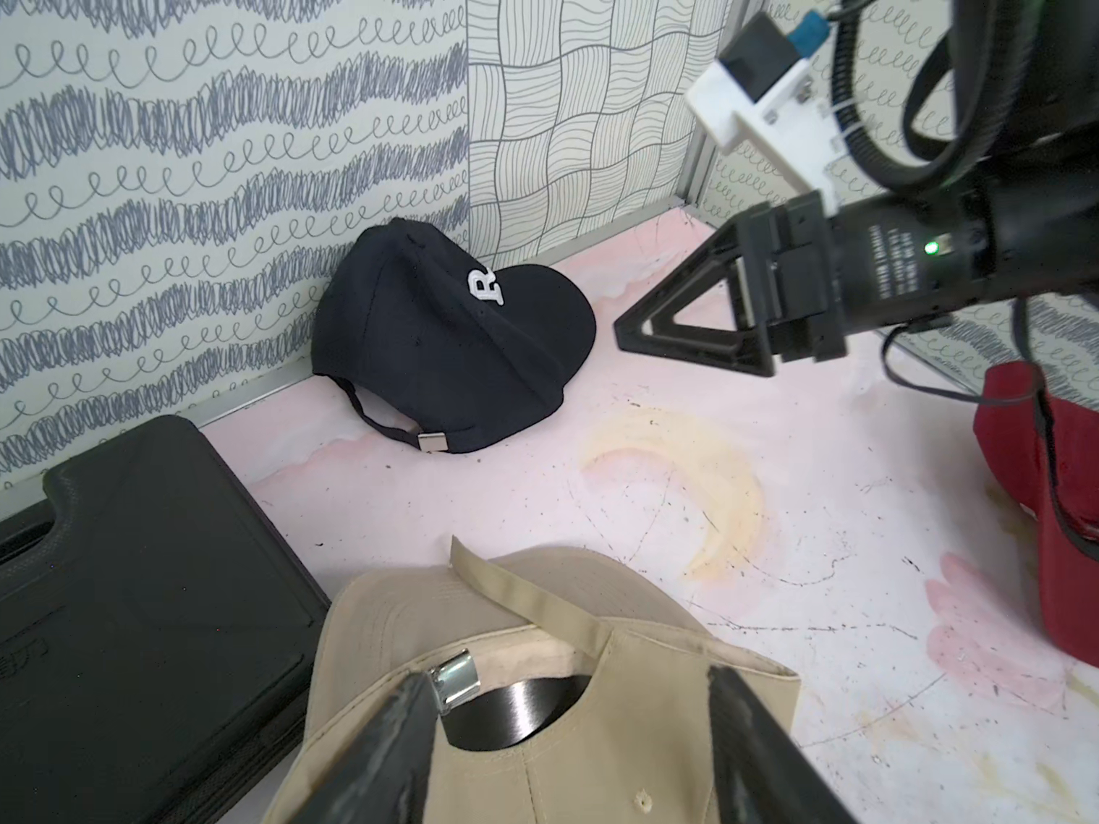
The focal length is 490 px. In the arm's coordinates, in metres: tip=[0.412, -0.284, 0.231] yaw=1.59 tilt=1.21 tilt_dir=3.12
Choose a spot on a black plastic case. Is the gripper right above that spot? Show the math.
Black plastic case: pixel (95, 623)
Where the gripper would land: (525, 815)
Gap right in the image ~ -0.201 m
Gap up in the image ~ 0.059 m
Image right, in the arm's axes = (cos(yaw), sin(yaw)) = (cos(1.59), sin(1.59)) = (-0.019, 1.000)
Image up, in the arm's axes = (-sin(yaw), cos(yaw)) = (-1.000, -0.019)
Move = gap right * image right + gap up * image up = -0.201 * (-0.019, 1.000) + 0.059 * (-1.000, -0.019) = (-0.055, -0.202) m
New position = tip + move = (0.412, -0.284) + (-0.055, -0.202) = (0.357, -0.486) m
Distance to move = sqrt((-0.055)**2 + (-0.202)**2) = 0.209 m
Lined up (within 0.02 m)? 0.209 >= 0.02, so no
